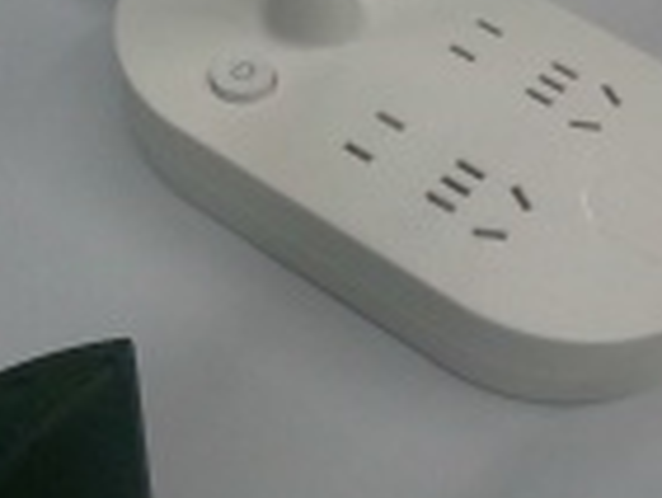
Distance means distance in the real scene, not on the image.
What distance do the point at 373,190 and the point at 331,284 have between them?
28 mm

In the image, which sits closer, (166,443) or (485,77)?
(166,443)

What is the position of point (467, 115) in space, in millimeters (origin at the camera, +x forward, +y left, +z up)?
(257, -35, 34)

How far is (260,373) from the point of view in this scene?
0.250 m

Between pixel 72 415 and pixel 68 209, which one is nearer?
pixel 72 415

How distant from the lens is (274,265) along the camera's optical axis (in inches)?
10.54

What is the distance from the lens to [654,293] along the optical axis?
0.225 metres

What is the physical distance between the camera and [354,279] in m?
0.248

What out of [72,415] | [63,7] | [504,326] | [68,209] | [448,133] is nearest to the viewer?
[72,415]

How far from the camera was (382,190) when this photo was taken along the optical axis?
243 mm

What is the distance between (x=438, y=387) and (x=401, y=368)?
0.010m

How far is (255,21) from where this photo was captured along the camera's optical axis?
275mm

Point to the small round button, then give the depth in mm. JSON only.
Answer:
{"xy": [241, 77], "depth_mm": 262}

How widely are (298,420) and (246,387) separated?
15 millimetres

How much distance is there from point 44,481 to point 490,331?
15.8 centimetres

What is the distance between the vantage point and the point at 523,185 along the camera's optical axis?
0.244m

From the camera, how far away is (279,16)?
10.50 inches

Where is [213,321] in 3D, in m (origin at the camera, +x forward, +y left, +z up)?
(0.259, 0.027, -0.018)
